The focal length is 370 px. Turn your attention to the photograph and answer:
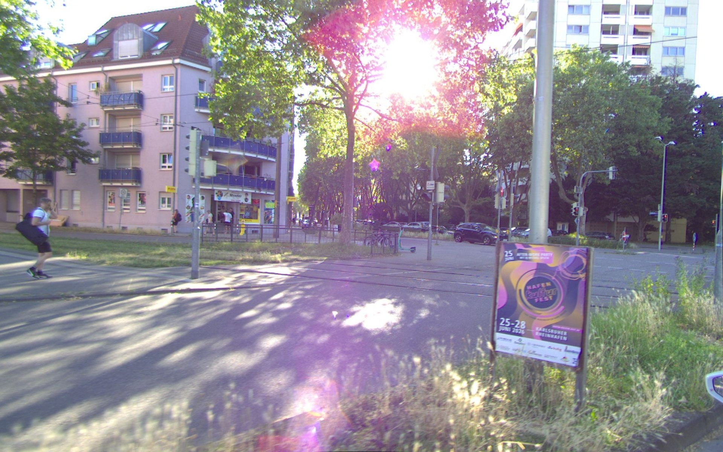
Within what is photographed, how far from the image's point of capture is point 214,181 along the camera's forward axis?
28170 mm

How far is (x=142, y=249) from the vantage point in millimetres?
13882

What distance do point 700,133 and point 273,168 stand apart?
45.2 metres

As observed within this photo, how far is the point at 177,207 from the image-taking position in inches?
1062

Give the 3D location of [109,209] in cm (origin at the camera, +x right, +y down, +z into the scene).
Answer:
(-1978, -147, 2880)

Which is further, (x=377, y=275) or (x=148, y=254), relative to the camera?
(x=148, y=254)

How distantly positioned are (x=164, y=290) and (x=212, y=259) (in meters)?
4.54

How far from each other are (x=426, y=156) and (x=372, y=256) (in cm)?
540

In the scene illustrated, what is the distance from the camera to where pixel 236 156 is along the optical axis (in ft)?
98.3

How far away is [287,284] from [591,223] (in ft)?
198

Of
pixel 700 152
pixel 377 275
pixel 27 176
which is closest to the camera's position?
pixel 377 275

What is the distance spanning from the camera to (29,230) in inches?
311

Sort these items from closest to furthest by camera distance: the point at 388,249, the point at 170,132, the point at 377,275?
the point at 377,275, the point at 388,249, the point at 170,132

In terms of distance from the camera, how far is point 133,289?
7.09 metres

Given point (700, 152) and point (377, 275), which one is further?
point (700, 152)

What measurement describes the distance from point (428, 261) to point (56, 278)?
34.7 ft

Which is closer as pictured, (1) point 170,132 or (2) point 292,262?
(2) point 292,262

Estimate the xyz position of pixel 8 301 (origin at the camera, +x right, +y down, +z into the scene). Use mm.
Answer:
(-5641, 1113, 5871)

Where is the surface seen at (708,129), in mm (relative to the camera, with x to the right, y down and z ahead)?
(38018, -10505, 40922)

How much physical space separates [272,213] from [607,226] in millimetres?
50302

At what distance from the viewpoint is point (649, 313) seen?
5207mm

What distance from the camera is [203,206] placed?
93.2ft

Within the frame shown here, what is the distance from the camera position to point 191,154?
8.98m
